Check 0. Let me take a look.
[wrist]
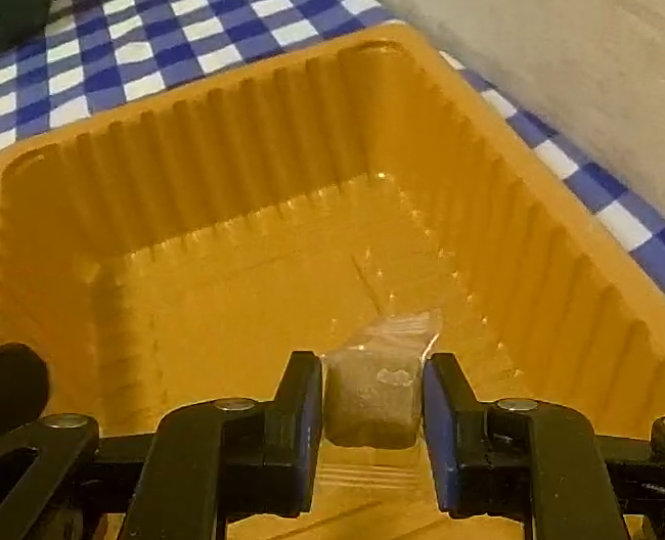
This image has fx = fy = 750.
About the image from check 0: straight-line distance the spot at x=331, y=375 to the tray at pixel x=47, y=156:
245mm
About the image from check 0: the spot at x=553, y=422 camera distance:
91mm
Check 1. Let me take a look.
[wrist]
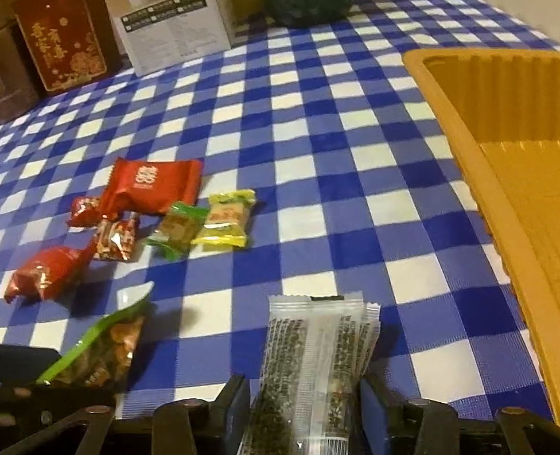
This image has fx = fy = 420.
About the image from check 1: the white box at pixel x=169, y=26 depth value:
484mm
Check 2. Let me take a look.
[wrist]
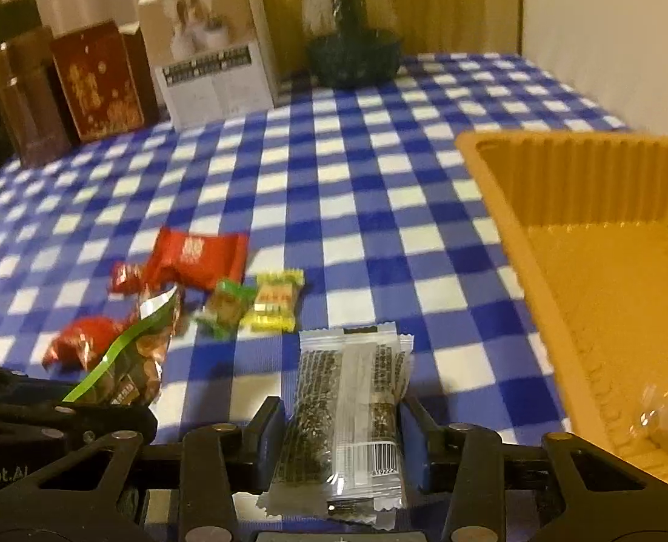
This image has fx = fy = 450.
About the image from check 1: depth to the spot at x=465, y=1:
551mm
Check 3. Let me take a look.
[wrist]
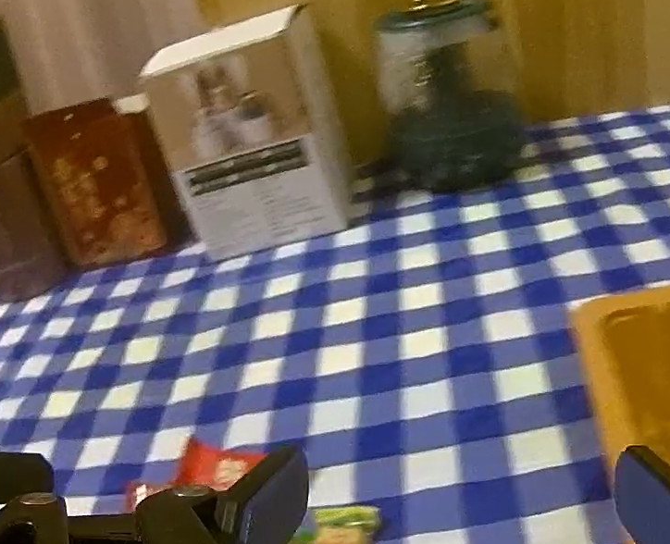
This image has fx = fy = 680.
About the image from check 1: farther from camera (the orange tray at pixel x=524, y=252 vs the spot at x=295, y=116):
the spot at x=295, y=116
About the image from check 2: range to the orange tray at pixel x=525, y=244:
194mm
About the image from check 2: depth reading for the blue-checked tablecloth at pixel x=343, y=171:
393mm
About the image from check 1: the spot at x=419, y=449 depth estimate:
68mm
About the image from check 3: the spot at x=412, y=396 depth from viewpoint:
388mm
